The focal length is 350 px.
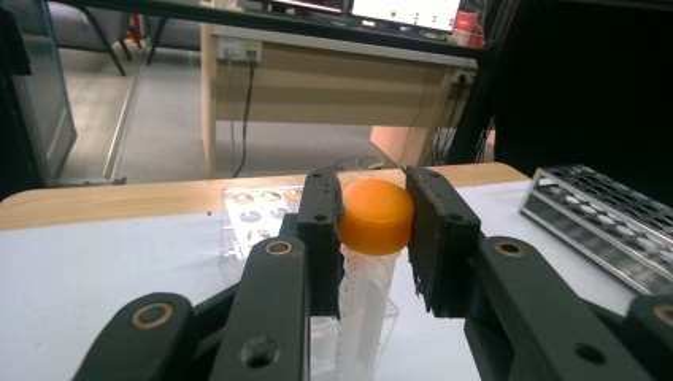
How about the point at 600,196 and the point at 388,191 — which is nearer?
the point at 388,191

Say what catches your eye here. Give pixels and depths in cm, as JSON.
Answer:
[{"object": "orange-capped tube", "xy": [375, 219], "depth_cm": 9.6}]

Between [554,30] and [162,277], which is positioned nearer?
[162,277]

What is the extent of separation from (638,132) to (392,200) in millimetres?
1263

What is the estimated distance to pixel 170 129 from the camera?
2085 millimetres

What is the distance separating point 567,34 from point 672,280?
1114 millimetres

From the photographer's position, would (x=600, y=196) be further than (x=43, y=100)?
No

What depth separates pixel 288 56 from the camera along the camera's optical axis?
143.7 cm

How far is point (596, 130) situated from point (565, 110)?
13.0 cm

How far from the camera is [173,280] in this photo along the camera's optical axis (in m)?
0.29

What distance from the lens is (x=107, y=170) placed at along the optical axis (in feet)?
5.20

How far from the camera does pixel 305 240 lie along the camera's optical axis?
0.260 ft

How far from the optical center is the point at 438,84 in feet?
5.76

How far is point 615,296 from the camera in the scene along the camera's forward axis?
372 millimetres

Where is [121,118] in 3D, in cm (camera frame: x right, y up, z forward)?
(-131.8, 44.5, 210.3)

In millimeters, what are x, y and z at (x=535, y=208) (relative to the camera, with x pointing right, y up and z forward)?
(278, -25, 477)

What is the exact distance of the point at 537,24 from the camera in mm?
1266

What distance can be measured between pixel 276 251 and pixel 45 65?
1.70m
